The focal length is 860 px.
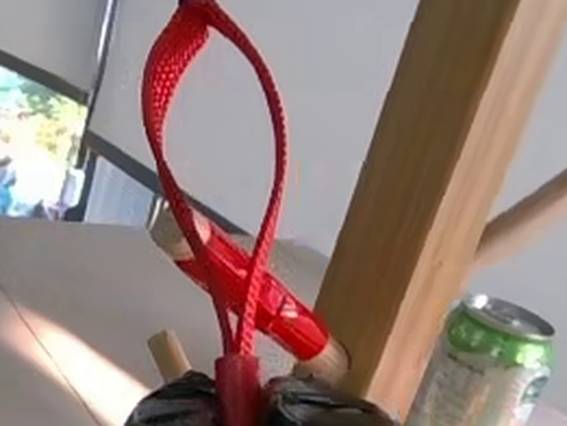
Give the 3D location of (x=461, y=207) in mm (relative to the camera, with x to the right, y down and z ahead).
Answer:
(33, 0, 168)

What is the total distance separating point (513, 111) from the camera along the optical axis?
17.0 cm

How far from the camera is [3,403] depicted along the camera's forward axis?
41.9 cm

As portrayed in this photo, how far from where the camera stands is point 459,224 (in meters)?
0.170

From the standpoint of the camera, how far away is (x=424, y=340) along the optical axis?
17.4cm

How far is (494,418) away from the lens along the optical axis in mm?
471

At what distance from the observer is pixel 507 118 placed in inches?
6.67

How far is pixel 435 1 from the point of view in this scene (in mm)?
169

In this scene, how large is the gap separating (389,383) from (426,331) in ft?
0.041

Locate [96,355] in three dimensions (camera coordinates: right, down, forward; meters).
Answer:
(-0.112, 0.085, 0.505)

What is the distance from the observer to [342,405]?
3.35 inches

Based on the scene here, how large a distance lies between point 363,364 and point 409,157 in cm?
4.0

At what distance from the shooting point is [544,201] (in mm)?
206

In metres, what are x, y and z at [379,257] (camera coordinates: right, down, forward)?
(0.018, 0.009, 0.170)
